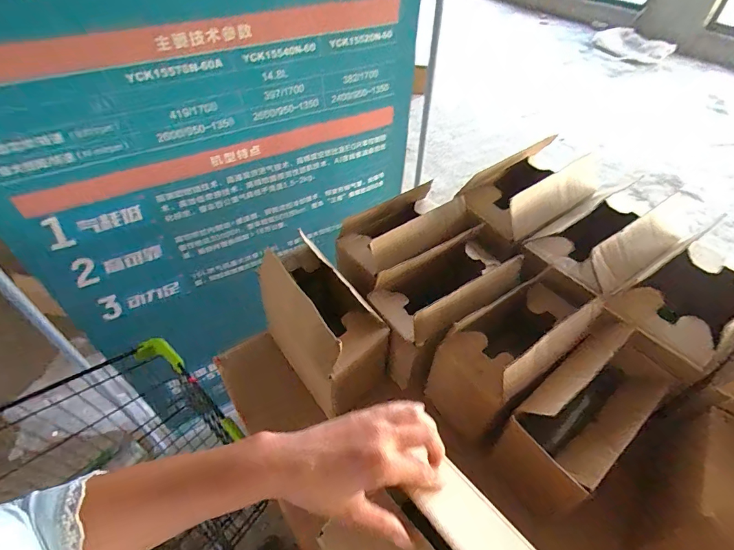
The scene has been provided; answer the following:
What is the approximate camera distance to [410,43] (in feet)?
2.55

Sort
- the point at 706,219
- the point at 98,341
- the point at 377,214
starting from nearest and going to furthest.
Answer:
1. the point at 377,214
2. the point at 98,341
3. the point at 706,219

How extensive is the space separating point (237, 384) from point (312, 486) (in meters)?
0.40

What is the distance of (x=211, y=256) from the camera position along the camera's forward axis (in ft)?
2.83

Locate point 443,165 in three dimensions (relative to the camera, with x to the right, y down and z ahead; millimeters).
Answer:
(514, -738, 2663)

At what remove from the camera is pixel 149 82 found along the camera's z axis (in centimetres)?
61.0

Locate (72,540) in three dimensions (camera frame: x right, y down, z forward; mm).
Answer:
(-215, 194, 287)

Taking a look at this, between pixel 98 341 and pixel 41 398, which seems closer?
pixel 41 398

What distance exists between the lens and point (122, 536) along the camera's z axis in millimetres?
297

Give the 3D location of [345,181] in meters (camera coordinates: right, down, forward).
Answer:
(-0.050, -0.214, 0.901)

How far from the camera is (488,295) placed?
0.54 metres

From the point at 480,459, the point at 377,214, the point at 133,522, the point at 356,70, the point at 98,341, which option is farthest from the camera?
the point at 98,341

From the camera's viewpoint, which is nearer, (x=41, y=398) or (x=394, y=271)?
(x=394, y=271)

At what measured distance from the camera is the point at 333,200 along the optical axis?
926 millimetres

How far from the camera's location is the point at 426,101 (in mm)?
866

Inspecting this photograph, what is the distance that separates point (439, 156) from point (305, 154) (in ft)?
6.41

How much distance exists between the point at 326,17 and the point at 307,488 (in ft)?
2.42

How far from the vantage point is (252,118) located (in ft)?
2.33

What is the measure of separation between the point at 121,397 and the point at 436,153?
90.37 inches

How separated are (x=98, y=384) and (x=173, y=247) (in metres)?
0.28

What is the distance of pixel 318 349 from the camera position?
0.46 m

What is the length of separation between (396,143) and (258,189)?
0.33 meters

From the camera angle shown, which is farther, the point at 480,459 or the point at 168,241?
the point at 168,241
